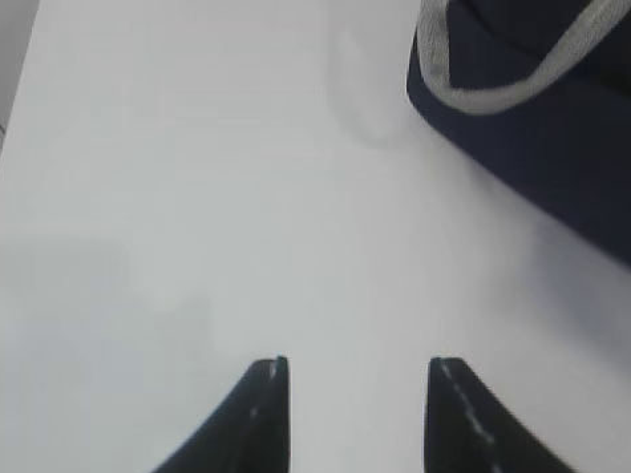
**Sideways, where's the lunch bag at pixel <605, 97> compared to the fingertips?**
right by 12.0 cm

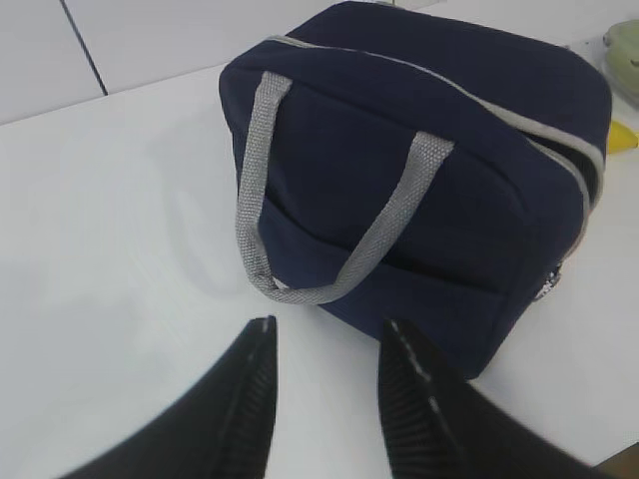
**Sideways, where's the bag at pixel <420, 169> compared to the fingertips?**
right by 4.2 cm

